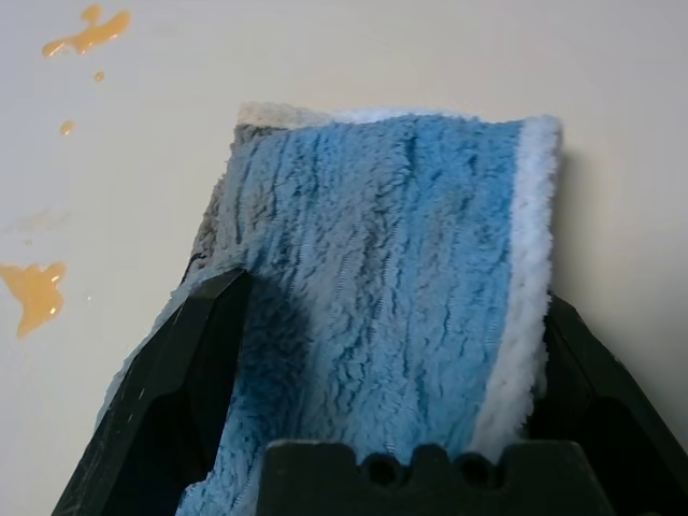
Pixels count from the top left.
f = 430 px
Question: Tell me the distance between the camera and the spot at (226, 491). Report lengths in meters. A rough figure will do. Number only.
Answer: 0.11

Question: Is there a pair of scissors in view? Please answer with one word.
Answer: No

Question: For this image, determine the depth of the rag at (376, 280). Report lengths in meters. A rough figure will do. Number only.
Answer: 0.11

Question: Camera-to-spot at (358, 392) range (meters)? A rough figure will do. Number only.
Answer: 0.10

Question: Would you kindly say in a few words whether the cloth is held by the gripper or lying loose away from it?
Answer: Held by the gripper

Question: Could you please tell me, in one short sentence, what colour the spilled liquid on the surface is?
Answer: The spilled liquid is yellow-orange.

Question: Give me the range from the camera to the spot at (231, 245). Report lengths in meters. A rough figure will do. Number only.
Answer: 0.12

